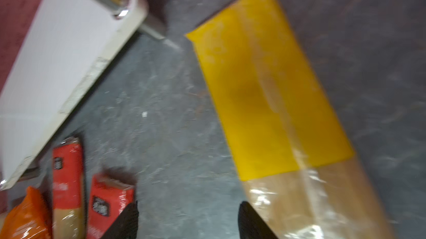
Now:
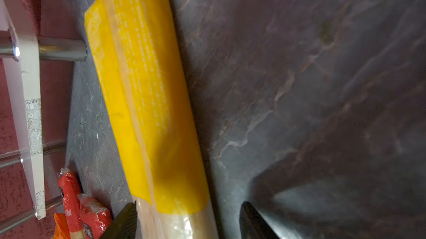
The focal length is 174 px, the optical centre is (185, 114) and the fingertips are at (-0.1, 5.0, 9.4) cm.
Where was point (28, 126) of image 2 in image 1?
[79, 83]
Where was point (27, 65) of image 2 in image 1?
[127, 27]
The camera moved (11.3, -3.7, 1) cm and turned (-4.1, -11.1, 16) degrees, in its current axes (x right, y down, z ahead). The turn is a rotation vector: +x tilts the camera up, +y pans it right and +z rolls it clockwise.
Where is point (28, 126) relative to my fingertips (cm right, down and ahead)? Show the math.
In image 1: (79, 83)
Lens distortion: small
Corrected for the turn = (79, 83) rotated by (4.1, 11.1, -16) degrees = (114, 97)
Disparity in x = 114 - 28 = 86 px
Pixels from centre = 114 - 185 = -71 px
Depth = (focal length * move right - pixels from centre * move ahead) / disparity = (174 * 11.3 - (-71) * 1) / 86 = (1966.2 - (-71)) / 86 = 2037.2 / 86 = 23.7 cm
Right of the camera = (x - centre x) * depth / focal length = (28 - 185) * 23.7 / 174 = -21.4 cm
Down from the camera = (y - centre y) * depth / focal length = (126 - 114) * 23.7 / 174 = 1.6 cm
From the fingertips = (right, down, depth) - fingertips = (-21.4, 1.6, 23.7) - (-0.1, 5.0, 9.4) = (-21.3, -3.4, 14.3) cm
Would closing now pinch that exact spot? no
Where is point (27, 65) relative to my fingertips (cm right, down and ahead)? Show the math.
In image 1: (127, 27)
Lens distortion: small
Corrected for the turn = (127, 27) rotated by (4.1, 11.1, -16) degrees = (138, 31)
Disparity in x = 138 - 27 = 111 px
Pixels from centre = 138 - 185 = -47 px
Depth = (focal length * move right - pixels from centre * move ahead) / disparity = (174 * 11.3 - (-47) * 1) / 111 = (1966.2 - (-47)) / 111 = 2013.2 / 111 = 18.1 cm
Right of the camera ≈ -16.4 cm
Down from the camera ≈ -4.8 cm
From the fingertips = (right, down, depth) - fingertips = (-16.4, -4.8, 18.1) - (-0.1, 5.0, 9.4) = (-16.3, -9.8, 8.7) cm
Would closing now pinch that exact spot? no
